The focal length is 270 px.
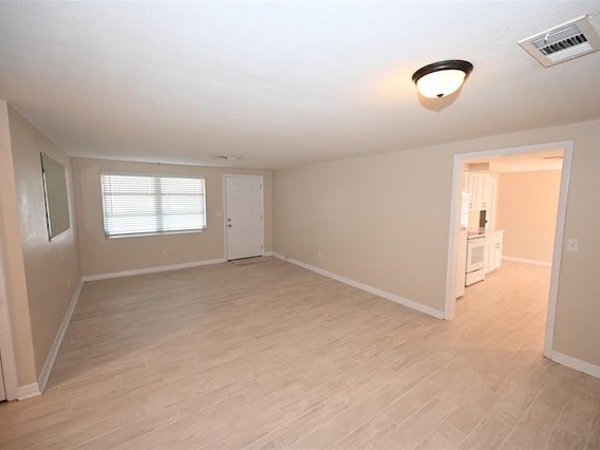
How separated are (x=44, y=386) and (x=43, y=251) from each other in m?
1.21

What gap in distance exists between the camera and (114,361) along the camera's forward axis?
266cm

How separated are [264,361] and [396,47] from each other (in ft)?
8.92

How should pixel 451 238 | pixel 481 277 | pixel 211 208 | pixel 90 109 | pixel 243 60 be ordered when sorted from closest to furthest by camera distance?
pixel 243 60, pixel 90 109, pixel 451 238, pixel 481 277, pixel 211 208

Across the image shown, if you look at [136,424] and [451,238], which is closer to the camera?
[136,424]

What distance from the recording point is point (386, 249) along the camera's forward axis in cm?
422

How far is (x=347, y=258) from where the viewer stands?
496cm

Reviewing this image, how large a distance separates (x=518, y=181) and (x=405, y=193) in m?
4.61

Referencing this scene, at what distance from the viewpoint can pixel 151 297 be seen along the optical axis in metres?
4.32

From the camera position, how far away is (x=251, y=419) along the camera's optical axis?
196cm

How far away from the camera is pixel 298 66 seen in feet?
4.63

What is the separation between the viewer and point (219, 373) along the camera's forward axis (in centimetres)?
248

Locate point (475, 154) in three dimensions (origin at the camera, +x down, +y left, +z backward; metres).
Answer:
(-0.83, -2.09, -3.07)

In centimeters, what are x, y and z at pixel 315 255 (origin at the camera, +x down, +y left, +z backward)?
(66, -35, -579)

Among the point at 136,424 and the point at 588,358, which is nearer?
the point at 136,424

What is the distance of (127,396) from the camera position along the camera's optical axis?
2.20 metres

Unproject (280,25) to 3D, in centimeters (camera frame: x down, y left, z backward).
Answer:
(-80, 8, -107)

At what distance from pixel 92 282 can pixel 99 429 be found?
3.97 m

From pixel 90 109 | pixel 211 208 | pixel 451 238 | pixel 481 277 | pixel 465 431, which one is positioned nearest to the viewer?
pixel 465 431

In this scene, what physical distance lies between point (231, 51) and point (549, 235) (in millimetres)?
7775

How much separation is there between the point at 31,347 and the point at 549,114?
4639 millimetres

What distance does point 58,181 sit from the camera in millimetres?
3458

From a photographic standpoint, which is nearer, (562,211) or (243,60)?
(243,60)
